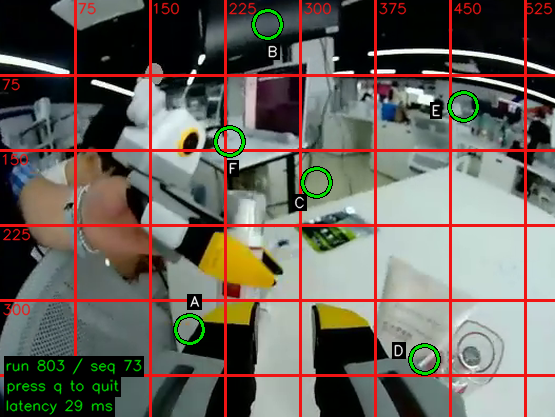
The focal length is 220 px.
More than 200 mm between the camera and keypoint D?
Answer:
nope
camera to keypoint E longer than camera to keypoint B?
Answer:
yep
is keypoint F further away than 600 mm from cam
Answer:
yep
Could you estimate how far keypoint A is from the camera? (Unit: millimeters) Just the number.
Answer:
271
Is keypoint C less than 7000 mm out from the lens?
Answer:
yep
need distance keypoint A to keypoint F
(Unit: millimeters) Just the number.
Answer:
632
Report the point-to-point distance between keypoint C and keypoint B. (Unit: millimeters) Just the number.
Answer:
2283
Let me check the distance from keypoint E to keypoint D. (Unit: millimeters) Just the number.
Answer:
5523
